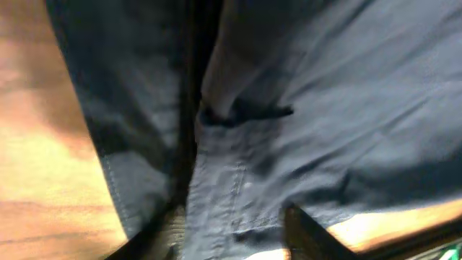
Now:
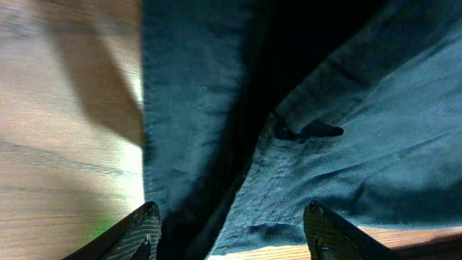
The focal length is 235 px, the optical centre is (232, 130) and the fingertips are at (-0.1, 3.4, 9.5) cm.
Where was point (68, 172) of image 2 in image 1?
[51, 218]
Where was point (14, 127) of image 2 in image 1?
out of view
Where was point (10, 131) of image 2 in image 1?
out of view
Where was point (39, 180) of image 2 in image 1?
[25, 231]
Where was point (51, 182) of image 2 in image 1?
[37, 230]
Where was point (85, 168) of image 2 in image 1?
[65, 211]
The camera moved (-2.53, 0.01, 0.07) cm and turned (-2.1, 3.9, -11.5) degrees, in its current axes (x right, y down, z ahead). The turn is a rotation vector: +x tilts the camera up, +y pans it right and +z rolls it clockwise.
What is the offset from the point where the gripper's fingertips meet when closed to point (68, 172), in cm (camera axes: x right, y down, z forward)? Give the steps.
Same point in image 1: (51, 218)
Lens distortion: small
With the camera's turn undone = (51, 218) rotated by (2.1, -3.9, 11.5) degrees = (12, 172)
Disparity in x = 12 - 68 = -56 px
Pixels from centre = 12 - 232 = -220 px
Depth = (focal length × move right - pixels from centre × move ahead) / disparity = (235 × (-2.53) - (-220) × 0.07) / (-56) = (-594.55 - (-15.4)) / (-56) = -579.15 / (-56) = 10.3 cm
Right of the camera = (x - centre x) × depth / focal length = (68 - 232) × 10.3 / 235 = -7.2 cm
Down from the camera = (y - centre y) × depth / focal length = (172 - 130) × 10.3 / 235 = 1.8 cm
From the fingertips = (right, down, depth) - fingertips = (-7.2, 1.8, 10.3) - (-0.1, 3.4, 9.5) = (-7.1, -1.6, 0.8) cm
Between the fingers? no
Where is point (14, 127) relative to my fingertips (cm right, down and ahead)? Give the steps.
Same point in image 1: out of view, so can't triangulate
Depth ≈ 8.4 cm
Right of the camera ≈ -8.0 cm
Down from the camera ≈ -0.1 cm
From the fingertips = (right, down, depth) - fingertips = (-8.0, -0.1, 8.4) - (-0.1, 3.4, 9.5) = (-7.9, -3.5, -1.1) cm
Between the fingers? no
